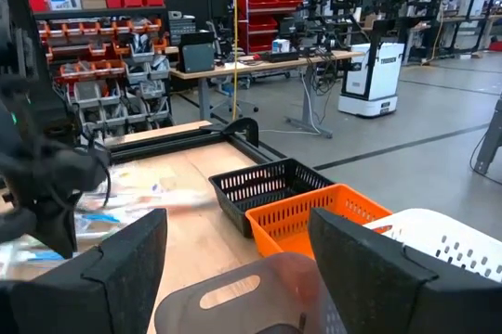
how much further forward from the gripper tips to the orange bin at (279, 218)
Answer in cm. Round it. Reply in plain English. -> In the pointing direction, the distance still to close between the jaws and the orange bin at (279, 218) is 24 centimetres.
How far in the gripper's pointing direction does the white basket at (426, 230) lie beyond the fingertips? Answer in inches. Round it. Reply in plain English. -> In the gripper's forward direction, the gap from the tips to the white basket at (426, 230) measures 6 inches.
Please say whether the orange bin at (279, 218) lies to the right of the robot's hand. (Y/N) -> Y
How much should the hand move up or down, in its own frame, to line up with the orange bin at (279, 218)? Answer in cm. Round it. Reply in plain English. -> The gripper's vertical error to the orange bin at (279, 218), expressed in its own frame, is 14 centimetres down.
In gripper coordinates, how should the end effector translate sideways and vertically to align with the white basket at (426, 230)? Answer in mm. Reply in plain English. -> To center the white basket at (426, 230) on the tool axis, the gripper moves 204 millimetres right and 104 millimetres down.
